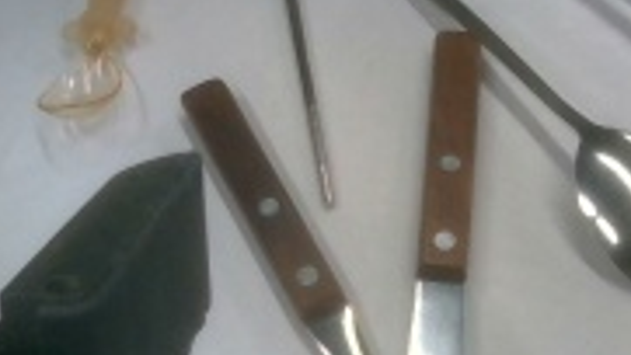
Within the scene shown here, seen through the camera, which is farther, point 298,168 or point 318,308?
point 298,168

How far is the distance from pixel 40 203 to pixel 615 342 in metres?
0.177

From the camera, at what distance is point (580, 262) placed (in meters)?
0.206

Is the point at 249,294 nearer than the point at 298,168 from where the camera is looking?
Yes

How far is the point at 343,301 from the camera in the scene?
0.199m

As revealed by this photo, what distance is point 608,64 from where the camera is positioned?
25.1 cm

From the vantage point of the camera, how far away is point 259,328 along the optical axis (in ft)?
0.681

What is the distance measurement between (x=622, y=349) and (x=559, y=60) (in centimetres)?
10.8

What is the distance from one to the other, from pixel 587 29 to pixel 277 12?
0.116m

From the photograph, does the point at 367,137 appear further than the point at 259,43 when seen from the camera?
No

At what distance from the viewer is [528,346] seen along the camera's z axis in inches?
7.59

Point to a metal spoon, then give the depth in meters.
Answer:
(625,189), 0.208 meters

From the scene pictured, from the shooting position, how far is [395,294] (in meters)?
0.208

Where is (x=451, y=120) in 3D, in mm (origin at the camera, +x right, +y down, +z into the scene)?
(43, -18, 234)

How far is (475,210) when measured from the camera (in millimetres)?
221

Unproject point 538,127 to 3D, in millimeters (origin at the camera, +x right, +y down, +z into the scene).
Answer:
(72, -16, 238)

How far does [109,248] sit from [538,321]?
0.145 m

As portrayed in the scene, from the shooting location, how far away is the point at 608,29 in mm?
262
